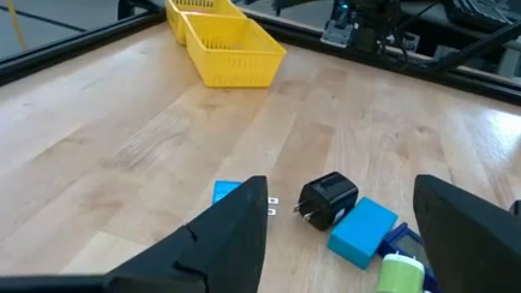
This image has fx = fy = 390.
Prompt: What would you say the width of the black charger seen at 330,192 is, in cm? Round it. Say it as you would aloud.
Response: five centimetres

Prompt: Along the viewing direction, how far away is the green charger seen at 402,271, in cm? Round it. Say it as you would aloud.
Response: twenty-six centimetres

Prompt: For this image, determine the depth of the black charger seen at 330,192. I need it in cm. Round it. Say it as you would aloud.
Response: thirty-one centimetres

